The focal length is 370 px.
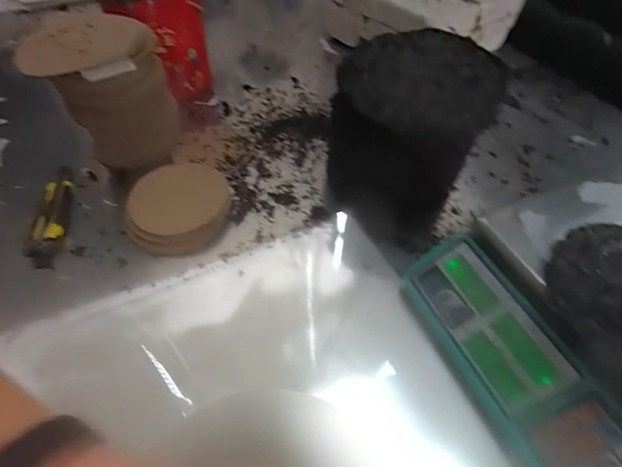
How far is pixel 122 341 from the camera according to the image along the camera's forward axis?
0.45m

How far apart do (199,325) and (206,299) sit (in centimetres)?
3.4

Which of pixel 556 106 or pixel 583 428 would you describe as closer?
pixel 583 428

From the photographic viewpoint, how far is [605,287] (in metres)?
0.35

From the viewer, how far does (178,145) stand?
25.37 inches

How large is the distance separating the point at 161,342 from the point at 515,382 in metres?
0.40

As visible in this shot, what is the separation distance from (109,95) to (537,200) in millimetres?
570

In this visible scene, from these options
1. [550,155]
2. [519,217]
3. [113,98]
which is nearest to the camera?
[519,217]

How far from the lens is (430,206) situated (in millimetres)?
560

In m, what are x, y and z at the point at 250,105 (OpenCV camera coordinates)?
(-0.118, -0.249, 0.723)

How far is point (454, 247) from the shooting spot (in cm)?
44.4

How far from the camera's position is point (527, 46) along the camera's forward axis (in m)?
1.27

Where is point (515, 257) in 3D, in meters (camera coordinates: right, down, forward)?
(0.219, 0.026, 0.397)

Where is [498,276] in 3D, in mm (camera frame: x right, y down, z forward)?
(204, 47, 402)

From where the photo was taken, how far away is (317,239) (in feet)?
1.71

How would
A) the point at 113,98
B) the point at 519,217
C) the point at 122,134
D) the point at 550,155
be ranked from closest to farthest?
the point at 519,217 < the point at 113,98 < the point at 122,134 < the point at 550,155

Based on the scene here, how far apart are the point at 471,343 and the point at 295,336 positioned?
8.26 inches

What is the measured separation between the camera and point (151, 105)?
0.59 metres

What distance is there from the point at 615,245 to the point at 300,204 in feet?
1.27

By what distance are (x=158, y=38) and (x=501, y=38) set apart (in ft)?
2.48

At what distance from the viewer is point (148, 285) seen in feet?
1.54

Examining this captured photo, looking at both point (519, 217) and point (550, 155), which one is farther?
point (550, 155)

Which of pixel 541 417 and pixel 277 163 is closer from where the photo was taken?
pixel 541 417
